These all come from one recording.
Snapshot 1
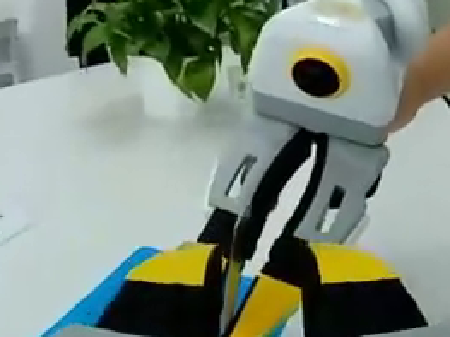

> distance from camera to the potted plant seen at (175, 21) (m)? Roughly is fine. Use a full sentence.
Relative to the camera, the potted plant seen at (175, 21) sits at a depth of 0.58 m.
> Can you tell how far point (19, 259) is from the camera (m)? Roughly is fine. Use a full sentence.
From the lens, point (19, 259) is about 0.31 m away.
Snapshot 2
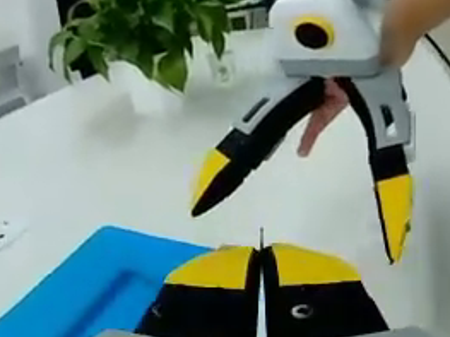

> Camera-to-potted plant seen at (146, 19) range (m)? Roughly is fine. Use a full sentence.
In this image, the depth of the potted plant seen at (146, 19) is roughly 0.61 m.
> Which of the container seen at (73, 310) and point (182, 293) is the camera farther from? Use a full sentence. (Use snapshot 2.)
Of the container seen at (73, 310) and point (182, 293), the camera is farther from the container seen at (73, 310).
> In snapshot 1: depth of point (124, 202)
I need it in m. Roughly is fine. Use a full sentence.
The depth of point (124, 202) is 0.43 m.
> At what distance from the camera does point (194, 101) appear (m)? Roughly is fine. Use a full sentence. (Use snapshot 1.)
The depth of point (194, 101) is 0.72 m.
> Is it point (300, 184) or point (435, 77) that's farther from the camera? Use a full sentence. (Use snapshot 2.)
Comparing how far point (300, 184) and point (435, 77) are from the camera, the farther is point (435, 77).
